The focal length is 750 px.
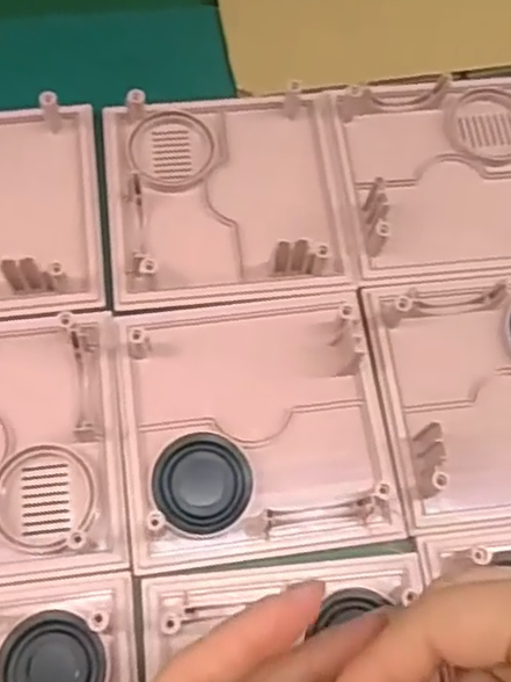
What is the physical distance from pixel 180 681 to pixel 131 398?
0.444 ft

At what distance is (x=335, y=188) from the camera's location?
35.4 centimetres

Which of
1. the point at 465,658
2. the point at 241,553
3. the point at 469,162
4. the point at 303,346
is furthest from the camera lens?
the point at 469,162

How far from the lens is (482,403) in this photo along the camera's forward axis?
1.054 ft

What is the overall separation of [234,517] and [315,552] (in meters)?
0.035

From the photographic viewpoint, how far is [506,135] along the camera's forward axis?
37.1 centimetres

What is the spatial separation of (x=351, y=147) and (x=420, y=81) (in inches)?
1.85

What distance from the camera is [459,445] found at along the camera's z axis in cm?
31.5

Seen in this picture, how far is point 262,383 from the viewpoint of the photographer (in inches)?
12.69

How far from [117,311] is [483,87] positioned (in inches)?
8.37

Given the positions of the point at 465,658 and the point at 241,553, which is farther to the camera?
the point at 241,553

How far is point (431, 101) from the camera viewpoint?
37.1 centimetres

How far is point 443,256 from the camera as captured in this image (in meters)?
0.344

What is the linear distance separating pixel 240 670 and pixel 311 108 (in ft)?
0.859

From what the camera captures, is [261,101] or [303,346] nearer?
[303,346]

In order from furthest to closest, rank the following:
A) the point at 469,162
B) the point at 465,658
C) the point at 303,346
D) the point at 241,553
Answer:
the point at 469,162 → the point at 303,346 → the point at 241,553 → the point at 465,658

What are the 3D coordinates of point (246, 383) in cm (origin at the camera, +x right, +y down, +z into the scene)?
(-0.4, 1.8, 32.2)

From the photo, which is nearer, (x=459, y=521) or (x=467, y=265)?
(x=459, y=521)

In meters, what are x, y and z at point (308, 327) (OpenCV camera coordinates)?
(0.023, -0.006, 0.330)

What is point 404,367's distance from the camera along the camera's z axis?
0.325m

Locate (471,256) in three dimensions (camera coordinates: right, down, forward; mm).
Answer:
(97, -38, 344)

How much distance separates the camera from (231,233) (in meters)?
0.343

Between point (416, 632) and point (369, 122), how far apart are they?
0.252 metres
